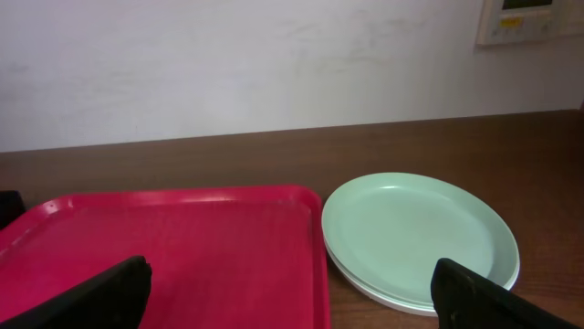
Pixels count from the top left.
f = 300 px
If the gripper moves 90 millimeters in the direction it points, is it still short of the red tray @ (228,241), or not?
Yes
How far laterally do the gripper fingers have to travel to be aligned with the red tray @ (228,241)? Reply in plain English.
The horizontal offset in the image from the tool tip to the red tray @ (228,241) is 73 millimeters to the left.
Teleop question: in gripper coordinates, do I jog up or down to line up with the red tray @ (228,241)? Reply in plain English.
To aim directly at the red tray @ (228,241), the end effector must shift, in its own frame, down.
